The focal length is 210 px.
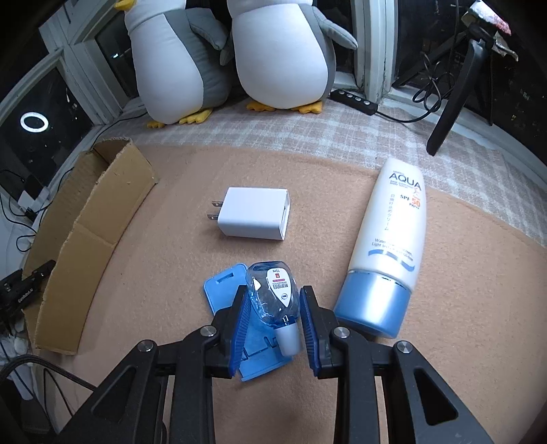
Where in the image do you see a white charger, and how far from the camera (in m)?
[255,213], 0.145 m

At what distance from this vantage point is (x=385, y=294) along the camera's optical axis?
0.100 meters

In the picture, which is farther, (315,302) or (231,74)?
(231,74)

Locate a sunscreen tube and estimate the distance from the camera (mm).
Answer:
(386, 246), 112 mm

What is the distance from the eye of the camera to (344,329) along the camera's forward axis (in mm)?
78

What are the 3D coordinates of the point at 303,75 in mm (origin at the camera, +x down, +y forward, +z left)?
(-180, 183, -33)

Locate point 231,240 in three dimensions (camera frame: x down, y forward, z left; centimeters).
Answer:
(0.2, 16.5, 3.4)

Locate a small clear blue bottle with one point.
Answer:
(274, 290)

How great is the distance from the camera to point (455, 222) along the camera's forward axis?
135 mm

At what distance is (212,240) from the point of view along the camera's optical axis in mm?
169

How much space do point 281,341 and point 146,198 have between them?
212 millimetres

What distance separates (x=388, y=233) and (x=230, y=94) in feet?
1.054

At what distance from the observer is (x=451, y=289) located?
11.3 cm

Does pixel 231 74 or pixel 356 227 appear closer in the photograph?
pixel 356 227

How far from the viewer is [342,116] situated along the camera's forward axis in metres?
0.222

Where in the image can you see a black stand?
[451, 96]

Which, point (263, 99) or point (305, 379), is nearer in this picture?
point (305, 379)

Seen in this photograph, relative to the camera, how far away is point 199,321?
5.47 inches

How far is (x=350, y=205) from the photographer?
6.32 inches

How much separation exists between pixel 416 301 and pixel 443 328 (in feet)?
0.110

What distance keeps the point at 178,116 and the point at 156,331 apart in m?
0.303

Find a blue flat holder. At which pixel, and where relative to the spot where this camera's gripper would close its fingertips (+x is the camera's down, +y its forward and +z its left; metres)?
[226,290], offset (0.001, 0.013, 0.035)
